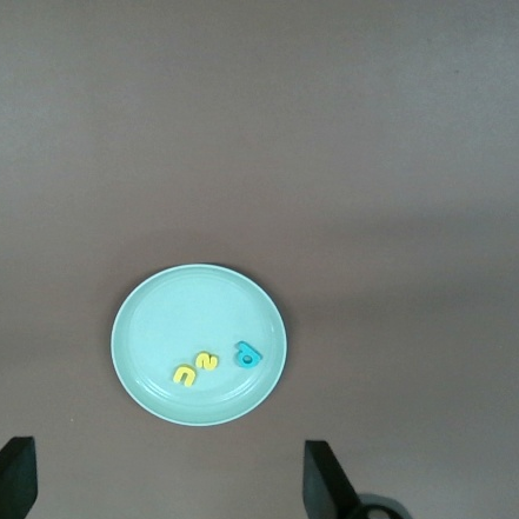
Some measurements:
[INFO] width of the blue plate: 20 centimetres
